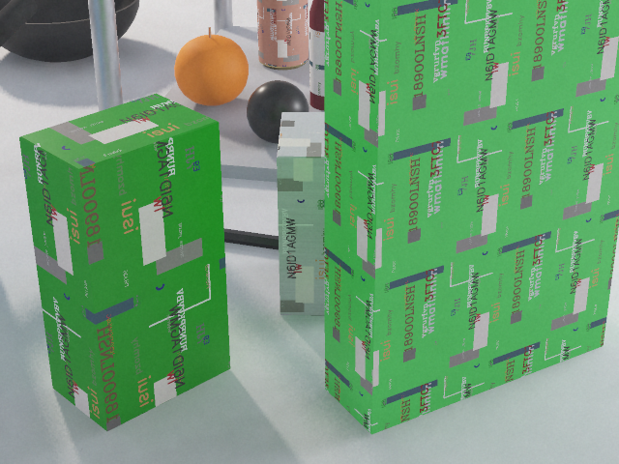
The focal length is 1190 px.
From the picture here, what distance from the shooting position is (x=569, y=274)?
0.765 meters

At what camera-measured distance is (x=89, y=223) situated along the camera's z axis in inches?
26.36

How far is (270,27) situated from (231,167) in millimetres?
239

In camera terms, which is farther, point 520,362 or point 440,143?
point 520,362

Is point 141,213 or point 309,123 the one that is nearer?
point 141,213

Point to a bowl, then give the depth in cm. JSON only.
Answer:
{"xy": [63, 35], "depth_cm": 125.0}

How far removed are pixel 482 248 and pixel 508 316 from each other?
61 mm

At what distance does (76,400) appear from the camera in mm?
755

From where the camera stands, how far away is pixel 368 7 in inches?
24.15

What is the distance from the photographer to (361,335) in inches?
27.99

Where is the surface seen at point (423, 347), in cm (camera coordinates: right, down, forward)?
(6.9, 7.0, 72.3)

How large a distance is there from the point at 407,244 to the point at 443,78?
0.098 metres

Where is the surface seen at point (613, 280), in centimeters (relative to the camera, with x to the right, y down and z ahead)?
(22.7, 3.7, 89.2)

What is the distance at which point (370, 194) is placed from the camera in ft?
2.162

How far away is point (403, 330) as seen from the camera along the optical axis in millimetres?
708

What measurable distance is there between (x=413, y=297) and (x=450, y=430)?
95mm

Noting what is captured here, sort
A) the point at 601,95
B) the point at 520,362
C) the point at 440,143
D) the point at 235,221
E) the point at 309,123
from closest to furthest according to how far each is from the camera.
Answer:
1. the point at 440,143
2. the point at 601,95
3. the point at 520,362
4. the point at 309,123
5. the point at 235,221

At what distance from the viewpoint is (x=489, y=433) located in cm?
73.3
